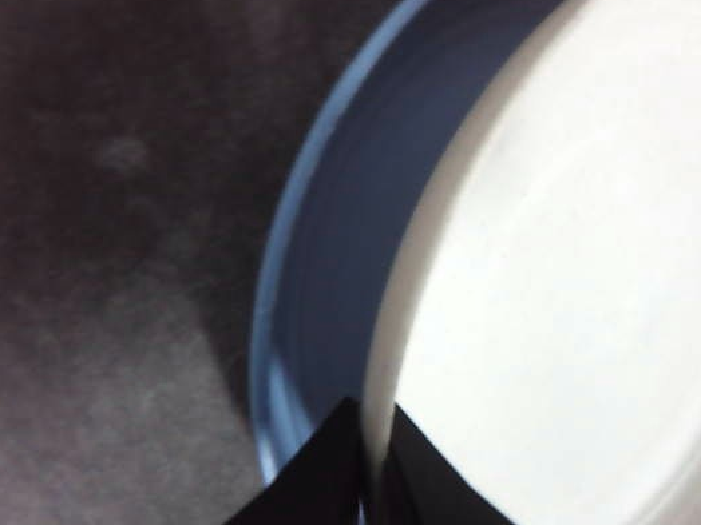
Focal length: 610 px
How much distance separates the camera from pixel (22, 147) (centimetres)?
11.8 centimetres
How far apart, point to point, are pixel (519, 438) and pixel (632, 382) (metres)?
0.053 metres
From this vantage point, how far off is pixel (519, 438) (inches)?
5.8 inches
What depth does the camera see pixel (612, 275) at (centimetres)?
15.2 centimetres
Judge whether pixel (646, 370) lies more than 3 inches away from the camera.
Yes
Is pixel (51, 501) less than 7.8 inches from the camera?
Yes
